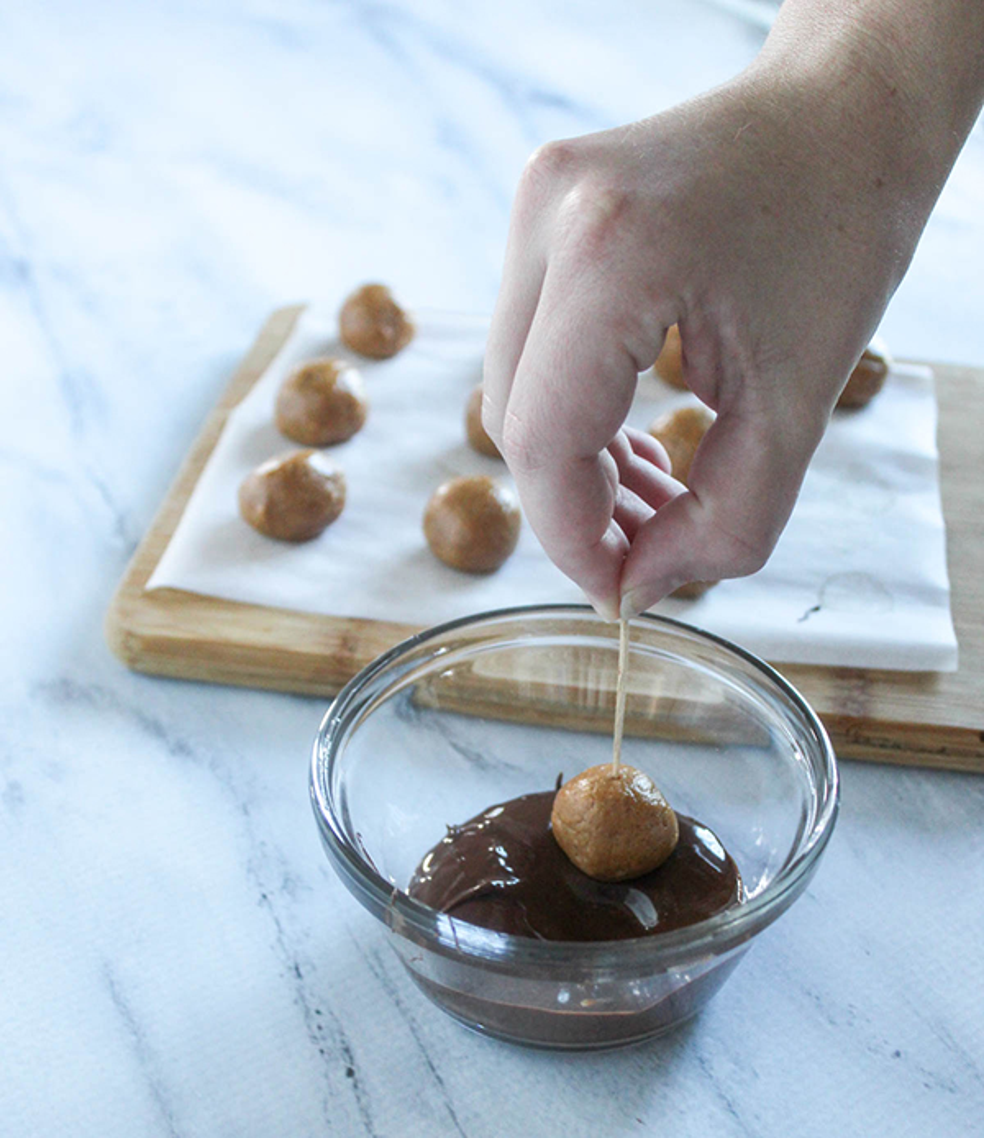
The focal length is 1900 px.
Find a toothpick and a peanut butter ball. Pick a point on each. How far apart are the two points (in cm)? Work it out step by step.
Toothpick: at (620, 694), depth ≈ 45.0 cm
Peanut butter ball: at (614, 822), depth ≈ 43.5 cm
Difference in the image plane ≈ 2.8 cm
Depth difference = 45.0 - 43.5 = 1.5 cm
Total distance = √(difference in the image plane² + depth difference²) = √(2.8² + 1.5²) = 3.2 cm
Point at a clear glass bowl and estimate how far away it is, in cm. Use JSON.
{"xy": [548, 728], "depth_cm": 51.2}
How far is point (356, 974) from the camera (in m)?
0.459
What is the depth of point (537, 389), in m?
0.386
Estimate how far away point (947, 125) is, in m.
0.395
